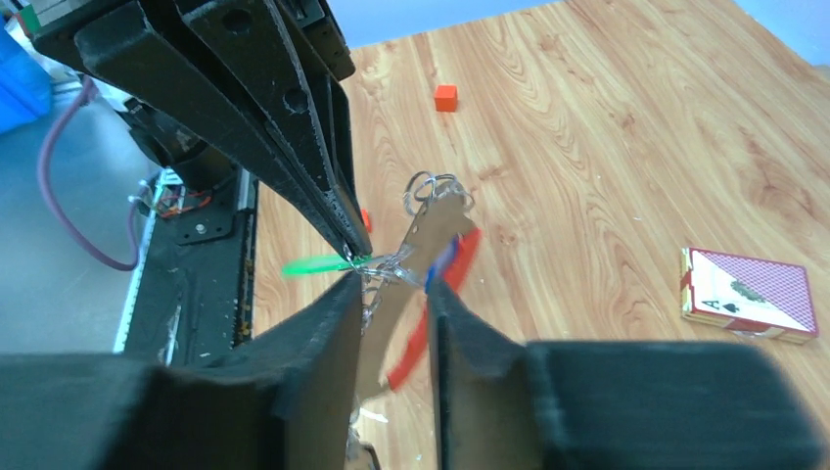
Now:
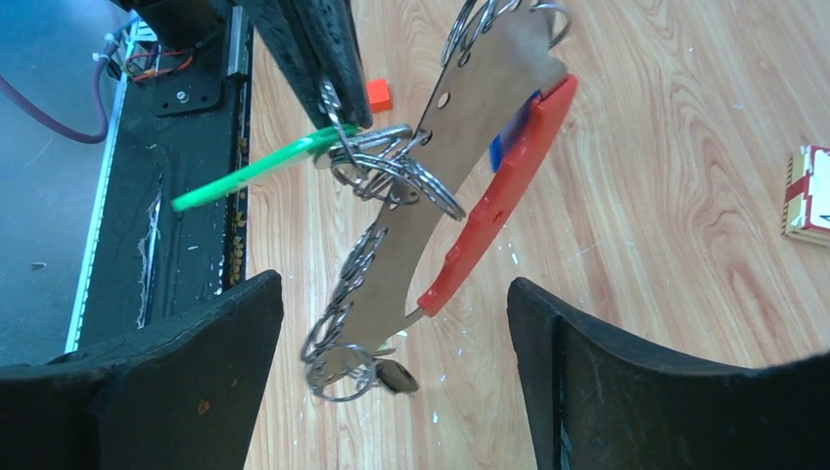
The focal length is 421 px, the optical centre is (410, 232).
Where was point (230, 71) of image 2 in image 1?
[240, 206]
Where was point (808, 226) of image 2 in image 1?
[695, 310]
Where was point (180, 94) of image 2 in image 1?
[199, 226]
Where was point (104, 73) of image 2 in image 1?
[136, 212]
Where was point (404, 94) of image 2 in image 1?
[380, 219]
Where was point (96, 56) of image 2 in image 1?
[131, 198]
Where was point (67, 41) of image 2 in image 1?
[107, 187]
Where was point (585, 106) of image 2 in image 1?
[523, 223]
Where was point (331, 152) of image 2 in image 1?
moved
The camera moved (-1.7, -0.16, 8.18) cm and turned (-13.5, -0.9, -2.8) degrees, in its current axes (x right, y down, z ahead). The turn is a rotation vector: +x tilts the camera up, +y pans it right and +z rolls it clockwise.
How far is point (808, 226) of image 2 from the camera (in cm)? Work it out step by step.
In image 1: (695, 310)
Lens distortion: small
With the camera's turn undone = (695, 310) rotated by (13.5, 0.9, 2.8) degrees = (697, 224)
Parallax in x = 697 − 808 = -111 px
Pixels from centre = 697 − 410 = 287 px
Depth = (focal length × move right − pixels from centre × move ahead) / parallax = (421 × (-1.7) − 287 × 8.18) / (-111) = (-715.7 − 2347.66) / (-111) = -3063.36 / (-111) = 27.6 cm
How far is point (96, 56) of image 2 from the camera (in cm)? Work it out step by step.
In image 1: (131, 198)
Lens distortion: small
With the camera's turn undone = (131, 198) rotated by (13.5, 0.9, 2.8) degrees = (131, 81)
Parallax in x = 131 − 96 = 35 px
Pixels from centre = 131 − 410 = -279 px
Depth = (focal length × move right − pixels from centre × move ahead) / parallax = (421 × (-1.7) − (-279) × 8.18) / 35 = (-715.7 − (-2282.22)) / 35 = 1566.52 / 35 = 44.8 cm
